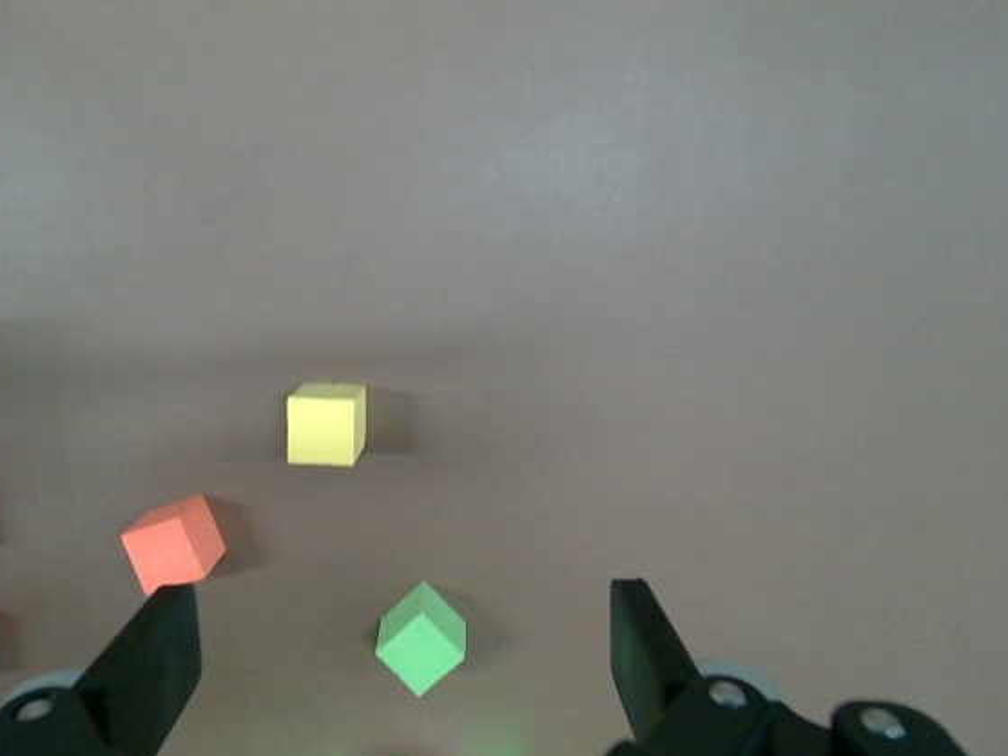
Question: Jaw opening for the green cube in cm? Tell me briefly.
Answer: To fit around the green cube, the fingers should spread 8.2 cm.

